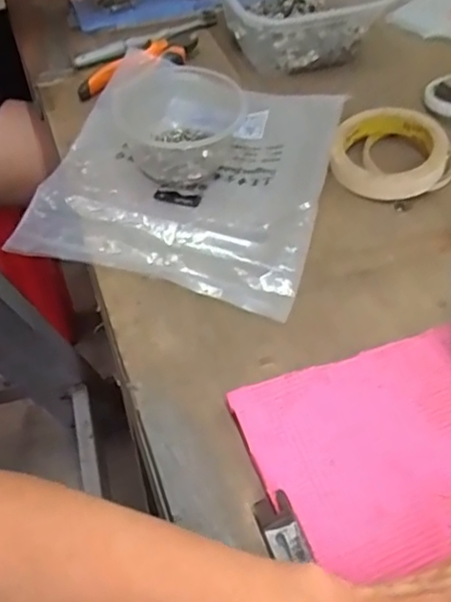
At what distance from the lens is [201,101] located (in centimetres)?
60.5

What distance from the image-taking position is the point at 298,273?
0.497m

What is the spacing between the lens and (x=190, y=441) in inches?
16.58

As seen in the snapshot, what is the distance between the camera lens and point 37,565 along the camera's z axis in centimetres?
30.0

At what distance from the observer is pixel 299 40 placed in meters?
0.659

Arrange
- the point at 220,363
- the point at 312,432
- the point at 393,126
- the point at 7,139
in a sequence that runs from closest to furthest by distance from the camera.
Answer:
the point at 312,432 → the point at 220,363 → the point at 393,126 → the point at 7,139

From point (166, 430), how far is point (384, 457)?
5.45 inches

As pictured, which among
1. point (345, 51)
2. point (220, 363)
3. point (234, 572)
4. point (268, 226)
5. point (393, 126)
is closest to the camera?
point (234, 572)

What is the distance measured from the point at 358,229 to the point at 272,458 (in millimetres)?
217

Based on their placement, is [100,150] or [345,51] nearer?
[100,150]

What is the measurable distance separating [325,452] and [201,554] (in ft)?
0.390

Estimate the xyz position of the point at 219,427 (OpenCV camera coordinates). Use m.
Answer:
(-0.004, 0.083, 0.426)

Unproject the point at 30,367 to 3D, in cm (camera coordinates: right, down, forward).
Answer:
(-29.8, 10.2, 96.6)

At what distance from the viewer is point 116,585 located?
0.978ft

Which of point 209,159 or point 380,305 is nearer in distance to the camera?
point 380,305

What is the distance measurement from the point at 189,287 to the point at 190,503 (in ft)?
0.524

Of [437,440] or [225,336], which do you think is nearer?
[437,440]

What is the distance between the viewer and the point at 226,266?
0.506 metres

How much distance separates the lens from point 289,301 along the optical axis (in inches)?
19.14

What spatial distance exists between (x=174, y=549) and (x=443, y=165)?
39.1 centimetres

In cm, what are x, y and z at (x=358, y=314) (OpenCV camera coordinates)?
(9.9, 0.9, 48.2)

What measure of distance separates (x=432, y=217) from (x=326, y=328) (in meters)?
0.154

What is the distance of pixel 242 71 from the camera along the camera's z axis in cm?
68.5
